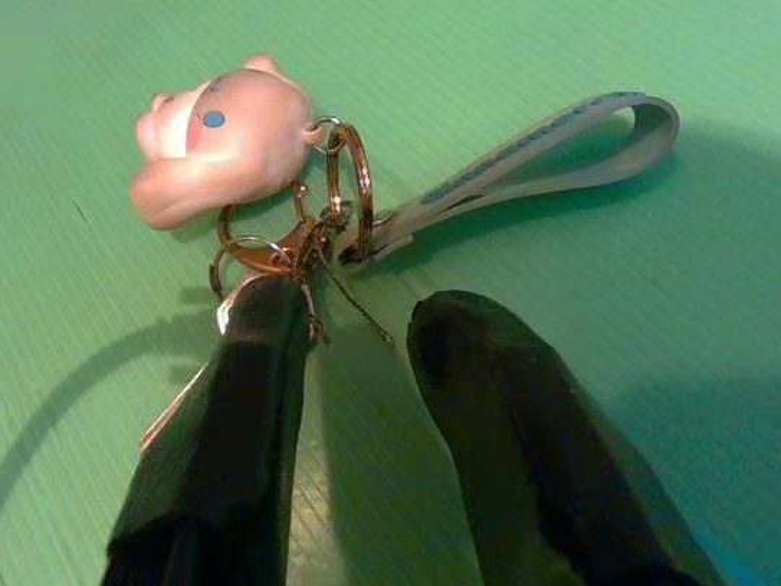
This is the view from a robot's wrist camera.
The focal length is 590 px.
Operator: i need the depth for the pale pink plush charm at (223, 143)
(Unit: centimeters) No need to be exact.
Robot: About 11 cm from the camera.
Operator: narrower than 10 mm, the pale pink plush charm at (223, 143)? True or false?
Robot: false
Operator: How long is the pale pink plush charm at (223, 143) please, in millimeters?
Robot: Somewhere around 39 mm.
